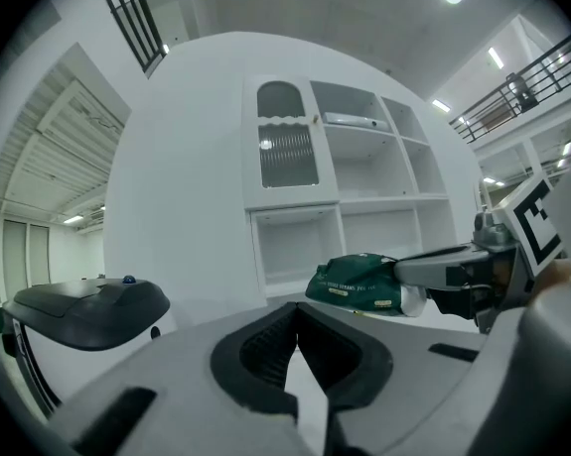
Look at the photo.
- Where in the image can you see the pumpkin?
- I don't see any pumpkin in this image.
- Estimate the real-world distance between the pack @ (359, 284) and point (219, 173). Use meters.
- Approx. 0.774 m
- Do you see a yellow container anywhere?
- No
